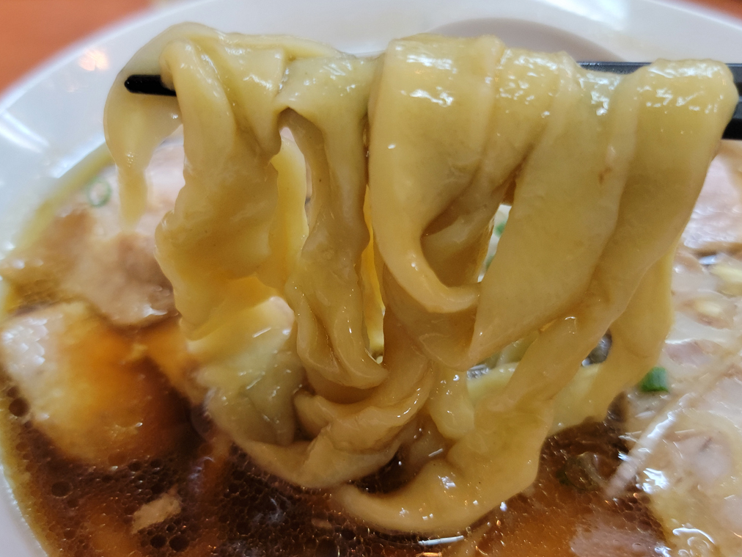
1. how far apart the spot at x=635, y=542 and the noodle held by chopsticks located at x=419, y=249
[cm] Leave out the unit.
7.0
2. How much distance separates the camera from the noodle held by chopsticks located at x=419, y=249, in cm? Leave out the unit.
10.8
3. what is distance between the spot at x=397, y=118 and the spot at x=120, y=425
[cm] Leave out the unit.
8.8
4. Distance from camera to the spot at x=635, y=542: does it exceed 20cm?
No.
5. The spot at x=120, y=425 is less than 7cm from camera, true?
No.
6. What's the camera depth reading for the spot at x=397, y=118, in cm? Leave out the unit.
10.1
